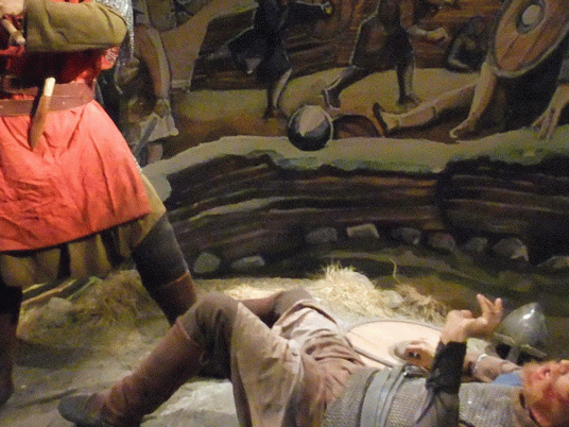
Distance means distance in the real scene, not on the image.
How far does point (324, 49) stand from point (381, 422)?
9.22 ft

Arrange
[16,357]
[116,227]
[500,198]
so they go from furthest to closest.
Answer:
1. [500,198]
2. [16,357]
3. [116,227]

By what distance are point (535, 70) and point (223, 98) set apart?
2.00m

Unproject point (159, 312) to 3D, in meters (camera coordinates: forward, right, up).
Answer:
(3.97, -0.74, -0.59)

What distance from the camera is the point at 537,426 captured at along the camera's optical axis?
2.14m

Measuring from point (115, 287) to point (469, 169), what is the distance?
2.43 metres

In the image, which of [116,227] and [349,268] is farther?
[349,268]

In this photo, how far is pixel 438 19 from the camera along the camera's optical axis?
429cm

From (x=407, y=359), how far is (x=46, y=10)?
1959mm

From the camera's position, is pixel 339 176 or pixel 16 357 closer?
pixel 16 357

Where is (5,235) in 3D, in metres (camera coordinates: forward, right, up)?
(2.51, -1.04, -0.08)

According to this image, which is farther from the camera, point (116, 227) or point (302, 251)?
point (302, 251)

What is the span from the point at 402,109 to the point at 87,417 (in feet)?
9.46

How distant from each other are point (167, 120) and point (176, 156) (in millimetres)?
250

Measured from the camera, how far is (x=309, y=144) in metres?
4.63

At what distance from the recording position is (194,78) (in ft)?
14.3

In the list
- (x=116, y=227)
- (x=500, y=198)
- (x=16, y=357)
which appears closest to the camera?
(x=116, y=227)

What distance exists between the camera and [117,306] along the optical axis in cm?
391

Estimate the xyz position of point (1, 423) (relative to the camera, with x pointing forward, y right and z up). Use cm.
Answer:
(277, -116, -86)

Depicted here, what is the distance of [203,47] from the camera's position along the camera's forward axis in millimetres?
4289

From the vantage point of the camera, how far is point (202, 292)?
4.22 m

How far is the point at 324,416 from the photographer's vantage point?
2334mm

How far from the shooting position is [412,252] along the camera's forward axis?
15.6 feet
